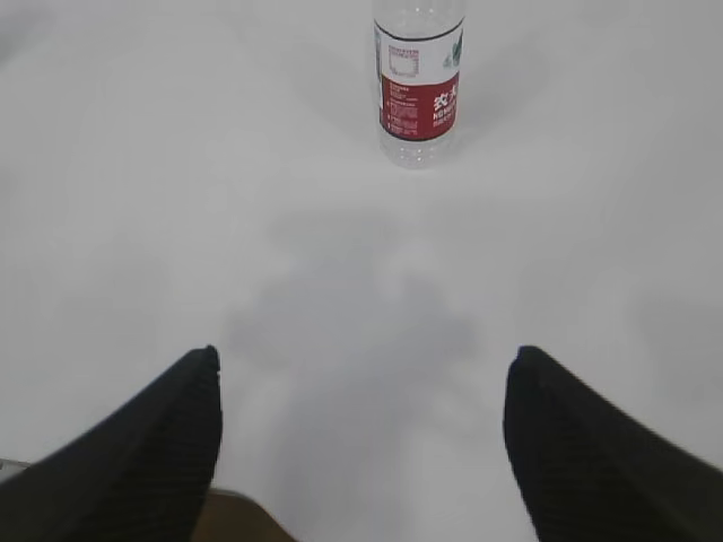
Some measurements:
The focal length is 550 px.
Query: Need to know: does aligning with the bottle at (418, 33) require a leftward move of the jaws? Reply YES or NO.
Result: NO.
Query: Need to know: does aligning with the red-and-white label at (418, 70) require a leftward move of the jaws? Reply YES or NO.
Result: NO.
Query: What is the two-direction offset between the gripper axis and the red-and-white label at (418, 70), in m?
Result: right: 0.047, up: 0.028
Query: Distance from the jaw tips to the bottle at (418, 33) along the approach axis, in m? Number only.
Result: 0.290
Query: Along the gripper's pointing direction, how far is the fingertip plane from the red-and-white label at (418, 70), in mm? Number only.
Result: 304
